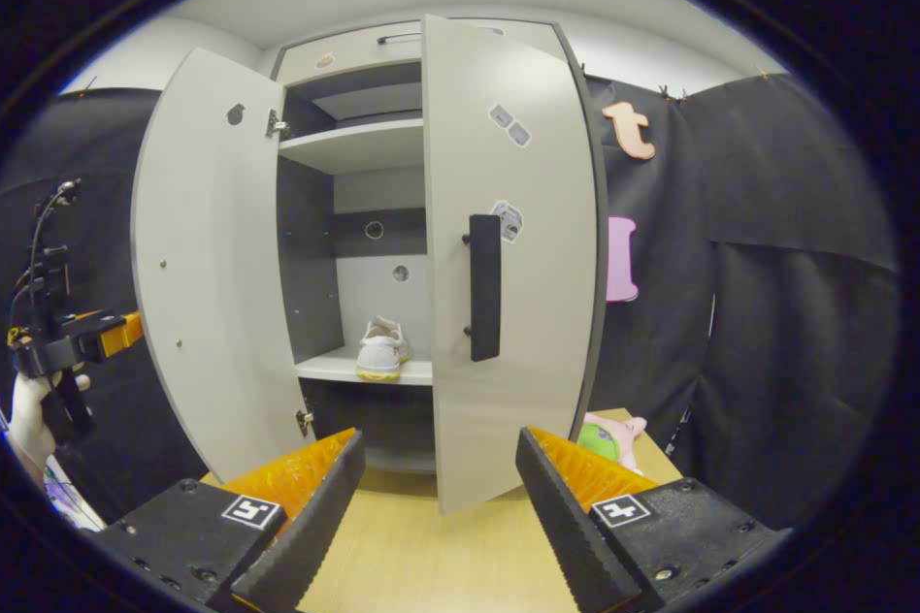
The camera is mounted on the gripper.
Listing the white shoe and the plush toy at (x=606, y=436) by position from left to right, someone accidentally reversed the order. Which ended up first, the plush toy or the white shoe?

the plush toy

Tapping the plush toy on its right side as the camera sees it: will that move the plush toy away from the white shoe?

no

In standard image coordinates, where y grows downward, which of the white shoe or the black handle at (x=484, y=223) has the smaller y value?

the black handle

If the black handle gets picked up only if it is not closer to the camera than the white shoe, does the black handle get picked up?

no

Pulled directly away from the camera, would the black handle lead the way ahead of the white shoe?

no

